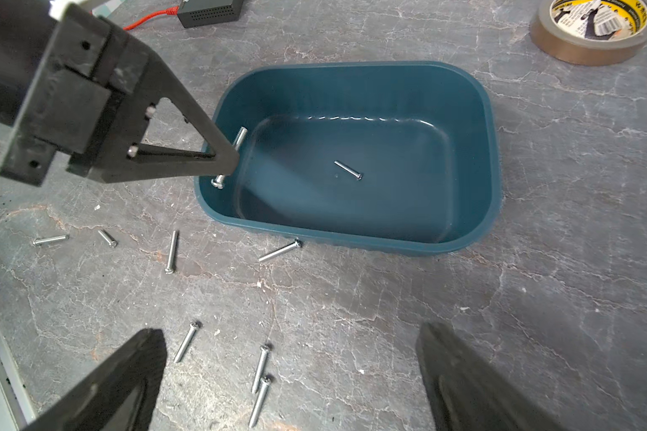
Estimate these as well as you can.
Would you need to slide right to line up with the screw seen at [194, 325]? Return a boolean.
False
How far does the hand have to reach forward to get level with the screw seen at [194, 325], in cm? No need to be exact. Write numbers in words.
Twelve centimetres
